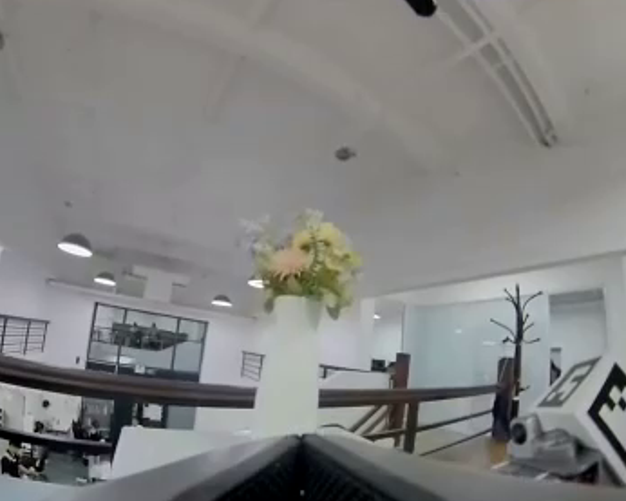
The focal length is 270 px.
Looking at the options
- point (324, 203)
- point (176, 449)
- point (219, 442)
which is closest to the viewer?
point (176, 449)

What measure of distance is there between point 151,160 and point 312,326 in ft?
12.420

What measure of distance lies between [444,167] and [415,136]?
2.177 feet

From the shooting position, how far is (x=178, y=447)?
0.948 ft

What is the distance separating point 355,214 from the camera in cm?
425.4

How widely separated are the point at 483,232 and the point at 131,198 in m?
4.843

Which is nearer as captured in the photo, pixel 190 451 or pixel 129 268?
pixel 190 451

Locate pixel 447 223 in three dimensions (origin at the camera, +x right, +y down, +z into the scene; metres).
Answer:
(1.609, -0.360, 3.159)

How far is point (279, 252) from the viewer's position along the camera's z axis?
0.374 metres

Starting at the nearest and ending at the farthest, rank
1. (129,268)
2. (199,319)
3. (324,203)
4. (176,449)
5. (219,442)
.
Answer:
1. (176,449)
2. (219,442)
3. (324,203)
4. (129,268)
5. (199,319)

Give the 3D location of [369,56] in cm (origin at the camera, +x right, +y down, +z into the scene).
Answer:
(49.4, -167.2, 216.2)

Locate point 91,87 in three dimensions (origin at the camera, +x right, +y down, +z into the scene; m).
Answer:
(-2.182, -1.782, 2.165)

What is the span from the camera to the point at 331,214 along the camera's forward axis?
434.4 cm

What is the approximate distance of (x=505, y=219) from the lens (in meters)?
2.652

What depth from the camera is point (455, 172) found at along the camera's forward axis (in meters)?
3.277

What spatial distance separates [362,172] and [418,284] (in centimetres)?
158.9

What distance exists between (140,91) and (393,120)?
2581 millimetres

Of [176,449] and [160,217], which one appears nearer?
[176,449]

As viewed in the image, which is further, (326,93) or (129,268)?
(129,268)

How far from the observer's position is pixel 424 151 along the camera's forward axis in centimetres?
308.6

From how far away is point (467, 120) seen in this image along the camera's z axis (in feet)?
8.507

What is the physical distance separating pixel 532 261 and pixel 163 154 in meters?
4.315

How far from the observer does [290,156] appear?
3.340 m
